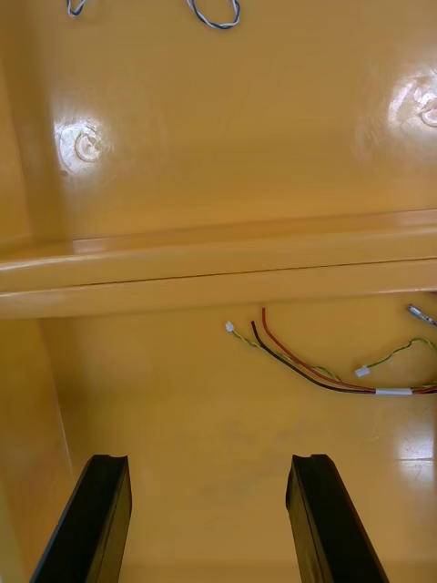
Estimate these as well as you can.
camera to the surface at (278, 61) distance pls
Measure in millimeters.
204 millimeters
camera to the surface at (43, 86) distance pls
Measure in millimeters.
216 millimeters
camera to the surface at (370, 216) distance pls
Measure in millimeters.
212 millimeters
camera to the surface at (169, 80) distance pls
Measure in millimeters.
210 millimeters
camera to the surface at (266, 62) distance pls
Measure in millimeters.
204 millimeters
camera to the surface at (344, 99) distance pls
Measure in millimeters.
206 millimeters
